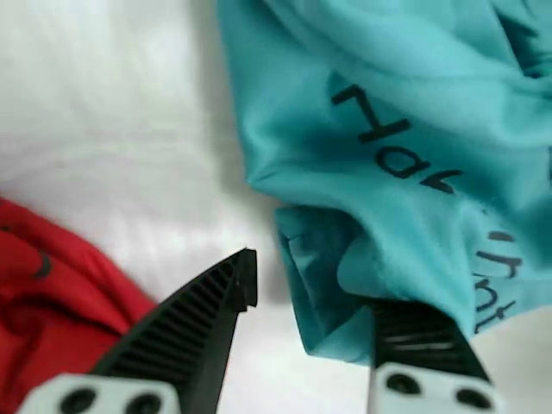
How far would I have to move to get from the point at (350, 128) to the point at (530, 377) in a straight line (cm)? 15.1
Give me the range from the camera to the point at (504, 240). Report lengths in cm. 11.0
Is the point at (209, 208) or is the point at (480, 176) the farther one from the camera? point at (209, 208)
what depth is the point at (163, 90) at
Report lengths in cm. 11.9
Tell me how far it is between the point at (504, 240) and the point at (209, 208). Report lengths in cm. 9.2
